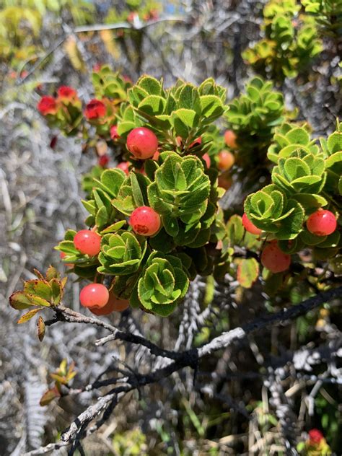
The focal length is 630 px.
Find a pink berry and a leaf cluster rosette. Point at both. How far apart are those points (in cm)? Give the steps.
Pink berry: pixel (142, 143), depth ≈ 20.4 cm
Leaf cluster rosette: pixel (172, 109), depth ≈ 20.7 cm
Gap across the image ≈ 1.5 cm
Depth gap = 20.7 − 20.4 = 0.3 cm
Total distance = √(gap across the image² + depth gap²) = √(1.5² + 0.3²) = 1.5 cm
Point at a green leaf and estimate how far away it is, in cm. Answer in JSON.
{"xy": [136, 190], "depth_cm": 20.0}
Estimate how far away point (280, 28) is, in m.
0.29
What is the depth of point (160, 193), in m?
0.19
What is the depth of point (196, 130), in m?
0.21
